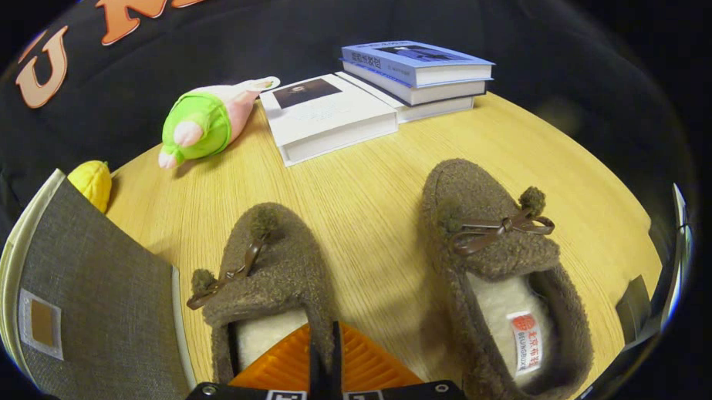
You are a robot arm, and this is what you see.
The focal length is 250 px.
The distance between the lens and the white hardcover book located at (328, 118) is 31.9 centimeters.
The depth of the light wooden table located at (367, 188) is 26.2 centimeters.
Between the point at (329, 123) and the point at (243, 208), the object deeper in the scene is the point at (329, 123).
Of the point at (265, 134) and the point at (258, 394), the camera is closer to the point at (258, 394).
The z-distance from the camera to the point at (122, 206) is 31.3 centimeters.
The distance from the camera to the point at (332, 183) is 27.4 centimeters.
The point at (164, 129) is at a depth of 27.6 centimeters.
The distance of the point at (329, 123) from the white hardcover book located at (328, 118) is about 1.9 centimeters.
